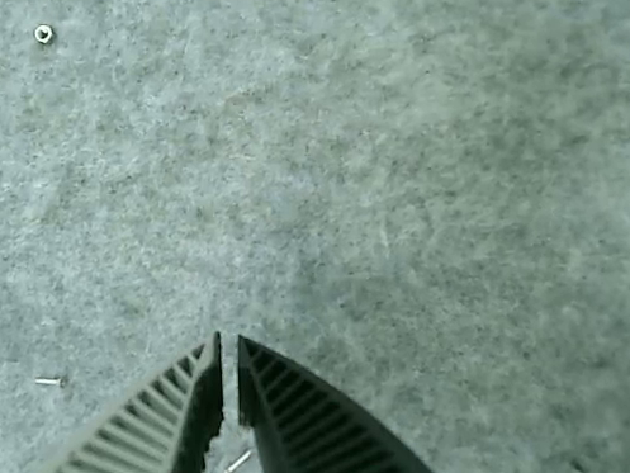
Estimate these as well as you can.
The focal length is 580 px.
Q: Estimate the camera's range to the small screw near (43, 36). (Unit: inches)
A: 6.1 in.
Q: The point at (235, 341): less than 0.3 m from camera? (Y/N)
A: Y.
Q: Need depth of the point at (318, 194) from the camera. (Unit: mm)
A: 147 mm.
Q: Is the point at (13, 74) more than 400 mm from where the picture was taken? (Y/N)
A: N.
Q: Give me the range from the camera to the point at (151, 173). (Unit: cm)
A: 14.9 cm.
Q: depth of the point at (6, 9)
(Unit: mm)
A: 156 mm.
